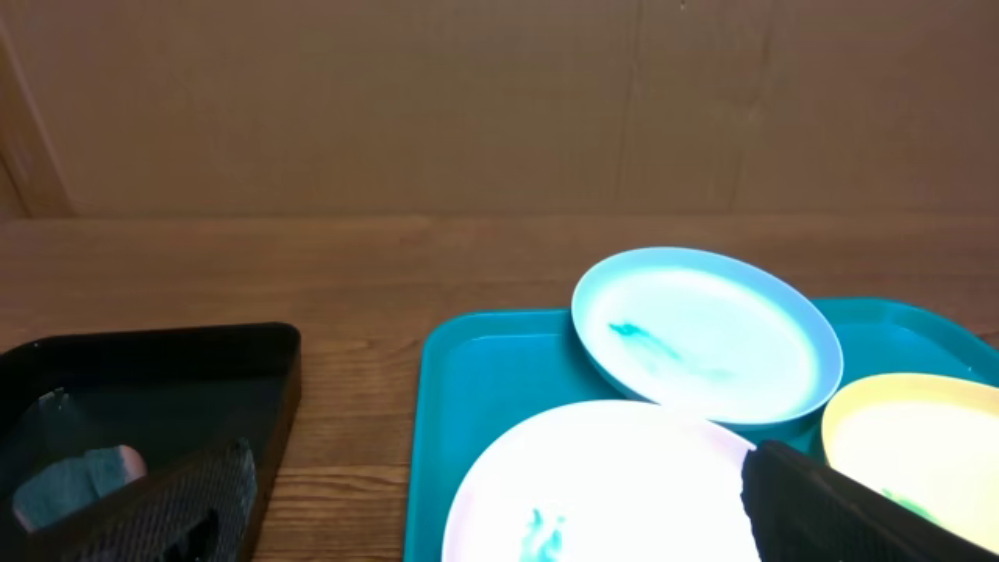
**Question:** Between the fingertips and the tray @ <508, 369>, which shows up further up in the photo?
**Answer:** The tray @ <508, 369>

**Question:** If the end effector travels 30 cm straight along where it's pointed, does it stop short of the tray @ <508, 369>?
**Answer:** No

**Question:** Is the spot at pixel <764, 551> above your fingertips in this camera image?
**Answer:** No

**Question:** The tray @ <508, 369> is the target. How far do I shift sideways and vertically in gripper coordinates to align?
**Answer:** Right by 0.5 cm, then down by 14.6 cm

